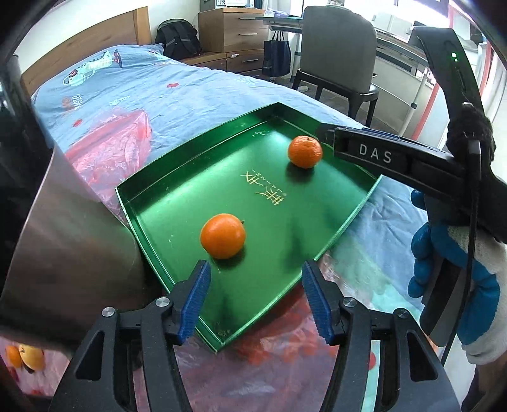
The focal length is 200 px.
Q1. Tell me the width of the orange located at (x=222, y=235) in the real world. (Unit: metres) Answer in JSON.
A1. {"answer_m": 0.041}

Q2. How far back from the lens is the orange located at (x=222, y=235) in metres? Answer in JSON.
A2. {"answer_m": 0.165}

